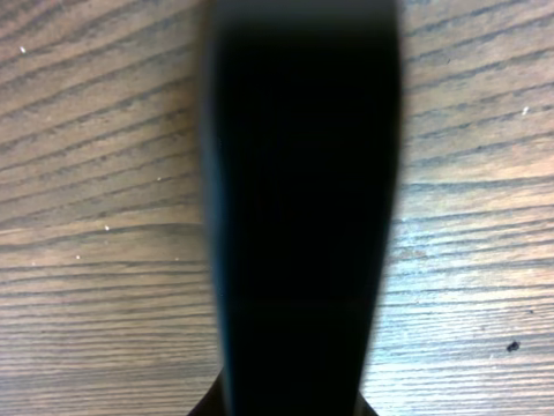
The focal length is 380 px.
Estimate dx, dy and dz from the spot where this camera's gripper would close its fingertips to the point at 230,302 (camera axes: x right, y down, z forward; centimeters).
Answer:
(-2.0, 0.1, 4.6)

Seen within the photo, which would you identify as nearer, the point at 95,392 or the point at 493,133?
the point at 493,133

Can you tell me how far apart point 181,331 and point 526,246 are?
0.130 metres

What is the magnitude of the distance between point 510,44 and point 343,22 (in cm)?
4.3

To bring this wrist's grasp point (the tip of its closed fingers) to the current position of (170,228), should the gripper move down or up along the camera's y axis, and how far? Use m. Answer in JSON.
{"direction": "up", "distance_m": 0.027}

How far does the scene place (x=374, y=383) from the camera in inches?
6.10

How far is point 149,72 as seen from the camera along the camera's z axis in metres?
0.106

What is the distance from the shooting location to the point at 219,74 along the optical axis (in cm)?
10.4

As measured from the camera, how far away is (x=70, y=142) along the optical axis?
11.9 centimetres

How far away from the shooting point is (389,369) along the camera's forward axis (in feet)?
0.493

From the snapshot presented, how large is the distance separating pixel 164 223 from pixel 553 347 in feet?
0.494

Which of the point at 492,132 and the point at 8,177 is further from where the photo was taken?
the point at 8,177

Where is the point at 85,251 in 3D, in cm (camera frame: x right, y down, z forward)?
(-6.9, 1.6, 13.9)

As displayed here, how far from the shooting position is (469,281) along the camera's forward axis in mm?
127

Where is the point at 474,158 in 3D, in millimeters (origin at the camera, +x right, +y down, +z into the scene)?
(58, -14, 107)

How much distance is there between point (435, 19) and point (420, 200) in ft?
0.166

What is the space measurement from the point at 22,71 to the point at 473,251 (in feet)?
0.489

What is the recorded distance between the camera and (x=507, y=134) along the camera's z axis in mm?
103

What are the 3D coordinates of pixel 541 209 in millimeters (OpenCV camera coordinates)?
(82, 1, 111)

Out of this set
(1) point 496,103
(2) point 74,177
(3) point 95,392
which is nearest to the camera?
(1) point 496,103

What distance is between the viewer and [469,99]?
100mm

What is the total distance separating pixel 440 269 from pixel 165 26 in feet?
0.370

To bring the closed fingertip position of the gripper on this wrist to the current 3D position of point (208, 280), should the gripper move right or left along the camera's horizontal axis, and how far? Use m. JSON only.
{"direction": "left", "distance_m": 0.028}

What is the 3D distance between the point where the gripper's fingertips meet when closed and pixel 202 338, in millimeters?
69

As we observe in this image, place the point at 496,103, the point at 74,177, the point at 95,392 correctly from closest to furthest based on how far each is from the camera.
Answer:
the point at 496,103 → the point at 74,177 → the point at 95,392

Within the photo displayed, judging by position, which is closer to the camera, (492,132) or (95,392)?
(492,132)

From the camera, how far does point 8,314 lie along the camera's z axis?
15.9 centimetres
